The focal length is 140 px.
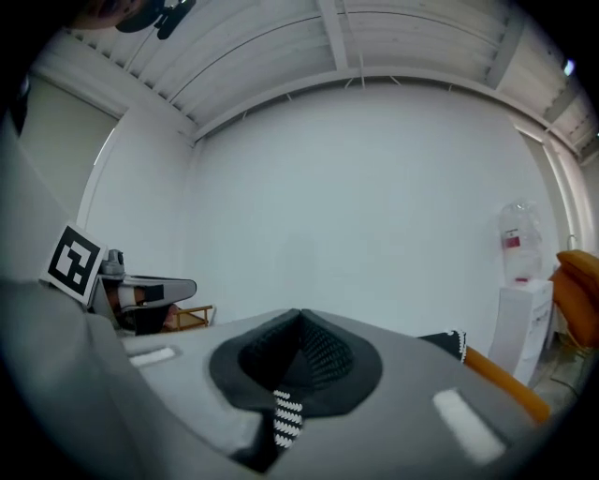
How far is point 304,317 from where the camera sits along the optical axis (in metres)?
0.099

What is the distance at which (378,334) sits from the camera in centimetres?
6.7

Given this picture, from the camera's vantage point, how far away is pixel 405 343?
0.171 feet

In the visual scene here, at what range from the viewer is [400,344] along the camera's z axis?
5.3cm
